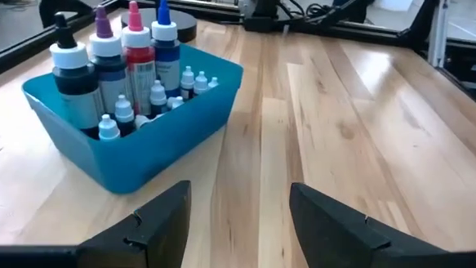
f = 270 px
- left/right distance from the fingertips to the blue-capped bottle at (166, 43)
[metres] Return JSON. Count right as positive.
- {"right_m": -0.072}
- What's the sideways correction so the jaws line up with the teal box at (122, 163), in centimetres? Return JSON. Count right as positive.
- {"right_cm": -8.7}
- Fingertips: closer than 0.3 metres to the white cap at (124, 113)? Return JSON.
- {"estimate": true}
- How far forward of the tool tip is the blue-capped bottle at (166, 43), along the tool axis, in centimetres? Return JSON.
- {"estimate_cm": 21.8}
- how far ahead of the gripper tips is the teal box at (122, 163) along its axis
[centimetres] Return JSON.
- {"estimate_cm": 9.1}
